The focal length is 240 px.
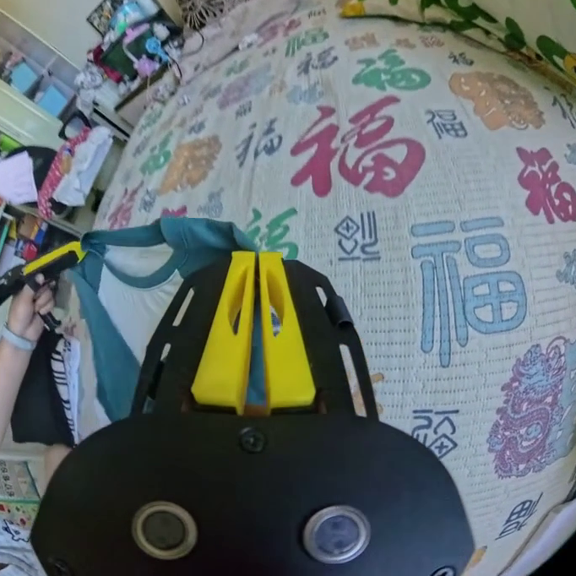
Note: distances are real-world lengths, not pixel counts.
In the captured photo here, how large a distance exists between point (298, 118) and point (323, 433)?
1.610ft

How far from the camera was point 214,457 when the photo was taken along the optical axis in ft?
0.15

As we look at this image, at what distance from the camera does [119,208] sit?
23.95 inches

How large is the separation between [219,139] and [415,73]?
45.7 centimetres

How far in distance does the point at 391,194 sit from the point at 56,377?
3.096 ft

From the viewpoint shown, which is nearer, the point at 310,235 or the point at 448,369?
the point at 448,369

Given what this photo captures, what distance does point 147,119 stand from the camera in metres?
0.77

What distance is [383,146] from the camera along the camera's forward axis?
12.15 inches

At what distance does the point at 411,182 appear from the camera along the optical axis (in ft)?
0.93

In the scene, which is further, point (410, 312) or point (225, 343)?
point (410, 312)

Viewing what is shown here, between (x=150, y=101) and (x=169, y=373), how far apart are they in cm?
140.9

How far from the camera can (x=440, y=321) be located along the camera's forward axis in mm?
241

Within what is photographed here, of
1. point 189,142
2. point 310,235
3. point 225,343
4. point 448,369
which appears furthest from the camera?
point 189,142

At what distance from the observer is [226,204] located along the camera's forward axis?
40.2 centimetres

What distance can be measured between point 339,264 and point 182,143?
572 mm

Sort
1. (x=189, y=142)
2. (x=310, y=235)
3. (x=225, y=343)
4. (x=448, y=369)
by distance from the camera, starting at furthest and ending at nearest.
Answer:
(x=189, y=142) → (x=310, y=235) → (x=448, y=369) → (x=225, y=343)

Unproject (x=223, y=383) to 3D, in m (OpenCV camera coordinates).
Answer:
(-0.018, 0.028, 0.064)

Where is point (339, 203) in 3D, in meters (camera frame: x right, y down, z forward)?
(0.075, -0.114, 0.317)

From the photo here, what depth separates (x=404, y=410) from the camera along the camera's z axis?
23.3 centimetres

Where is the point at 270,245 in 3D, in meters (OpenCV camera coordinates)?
(-0.024, -0.062, 0.342)

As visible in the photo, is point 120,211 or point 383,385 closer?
point 383,385

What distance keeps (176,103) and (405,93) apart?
847 mm

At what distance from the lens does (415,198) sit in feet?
0.91
